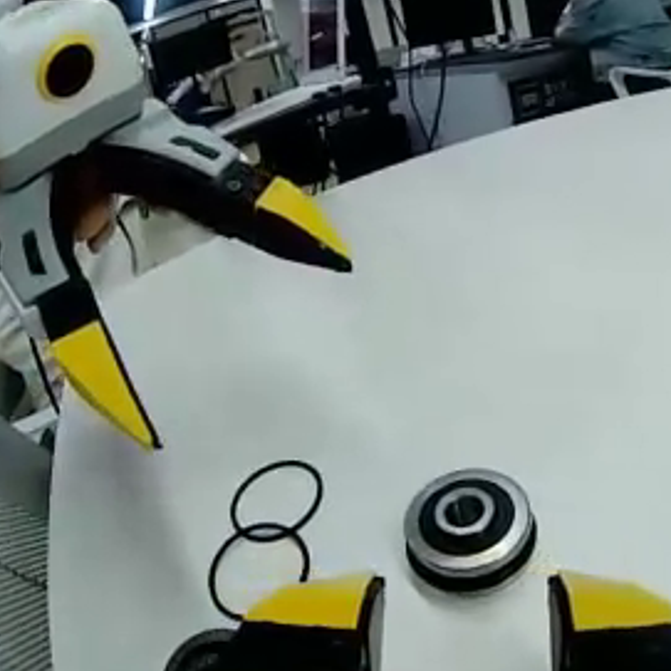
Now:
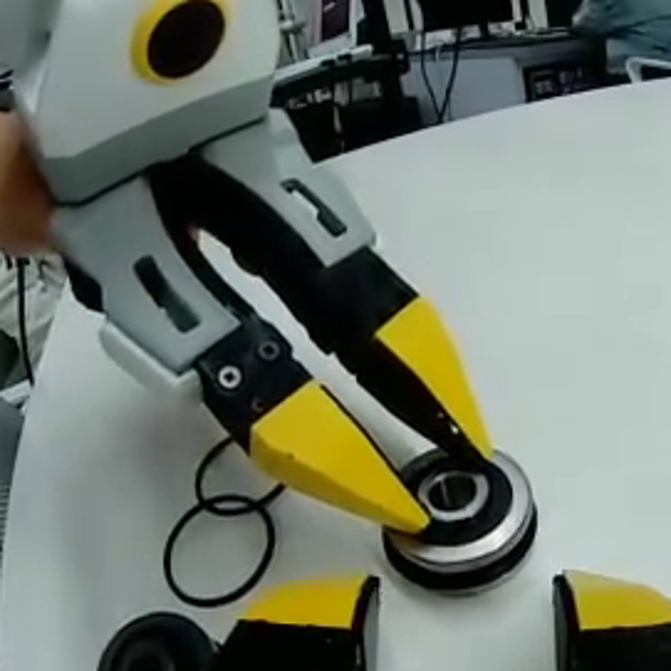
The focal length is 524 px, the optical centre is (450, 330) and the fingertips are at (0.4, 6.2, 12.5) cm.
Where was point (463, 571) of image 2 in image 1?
[471, 577]
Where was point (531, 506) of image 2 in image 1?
[530, 520]
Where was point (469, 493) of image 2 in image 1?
[478, 511]
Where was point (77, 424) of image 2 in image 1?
[112, 457]
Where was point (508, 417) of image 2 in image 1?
[507, 439]
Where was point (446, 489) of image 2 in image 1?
[459, 507]
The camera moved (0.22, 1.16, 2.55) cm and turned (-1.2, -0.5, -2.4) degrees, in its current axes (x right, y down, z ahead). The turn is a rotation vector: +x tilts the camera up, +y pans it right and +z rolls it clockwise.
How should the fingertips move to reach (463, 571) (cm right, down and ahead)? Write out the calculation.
In image 1: (471, 577)
Lens distortion: too large to triangulate
Depth by eye ≈ 12.3 cm
Right of the camera ≈ 0.3 cm
Down from the camera ≈ 6.1 cm
Offset = (right, down, depth) - fingertips = (0.3, 6.1, 12.3) - (0.4, 6.2, 12.5) = (-0.1, -0.1, -0.2) cm
Between the fingers? yes
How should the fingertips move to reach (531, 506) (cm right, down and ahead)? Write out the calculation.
In image 1: (530, 520)
Lens distortion: small
Without the rotation = (530, 520) rotated by (1.2, 0.5, 2.4) degrees = (526, 511)
Shift in x = 526 - 531 = -5 px, too small to triangulate
Depth by eye ≈ 13.1 cm
Right of the camera ≈ 2.1 cm
Down from the camera ≈ 4.6 cm
Offset = (right, down, depth) - fingertips = (2.1, 4.6, 13.1) - (0.4, 6.2, 12.5) = (1.7, -1.6, 0.6) cm
Between the fingers? maybe
